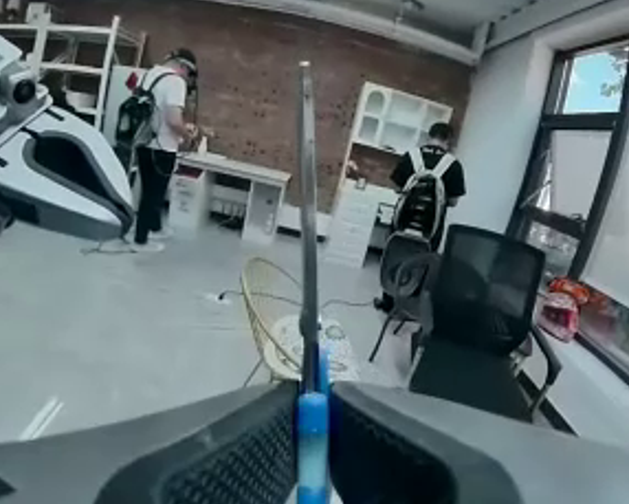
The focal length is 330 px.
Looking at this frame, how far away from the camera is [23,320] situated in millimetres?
1549

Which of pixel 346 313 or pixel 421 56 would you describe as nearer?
pixel 346 313

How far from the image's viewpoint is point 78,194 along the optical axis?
19.0cm

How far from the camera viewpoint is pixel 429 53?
366.3 cm

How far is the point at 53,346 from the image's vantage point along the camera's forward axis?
1.489m

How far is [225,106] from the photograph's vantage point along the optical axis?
12.679ft

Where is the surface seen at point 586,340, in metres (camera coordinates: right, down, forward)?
(1.930, 0.665, 1.989)

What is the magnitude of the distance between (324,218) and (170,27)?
3239 millimetres

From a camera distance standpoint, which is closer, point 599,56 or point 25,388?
point 25,388

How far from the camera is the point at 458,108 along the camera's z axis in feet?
12.669

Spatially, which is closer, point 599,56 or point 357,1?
point 599,56

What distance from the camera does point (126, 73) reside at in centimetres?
302.0

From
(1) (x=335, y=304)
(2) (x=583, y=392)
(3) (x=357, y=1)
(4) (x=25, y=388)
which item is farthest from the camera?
(3) (x=357, y=1)

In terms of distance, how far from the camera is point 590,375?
163.3cm

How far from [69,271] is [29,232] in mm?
835

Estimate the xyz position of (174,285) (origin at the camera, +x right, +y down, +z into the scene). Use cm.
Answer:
(-106.7, 26.5, 243.7)

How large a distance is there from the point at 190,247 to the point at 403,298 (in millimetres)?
2088

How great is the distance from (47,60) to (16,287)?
362.6 centimetres

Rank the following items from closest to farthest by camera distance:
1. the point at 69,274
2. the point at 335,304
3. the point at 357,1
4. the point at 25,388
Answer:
the point at 25,388 → the point at 69,274 → the point at 335,304 → the point at 357,1

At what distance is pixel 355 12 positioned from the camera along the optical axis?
10.428ft

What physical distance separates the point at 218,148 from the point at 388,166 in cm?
216.7

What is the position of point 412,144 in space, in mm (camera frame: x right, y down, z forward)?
(1184, -1282, 3776)

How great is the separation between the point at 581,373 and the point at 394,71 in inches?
145.22
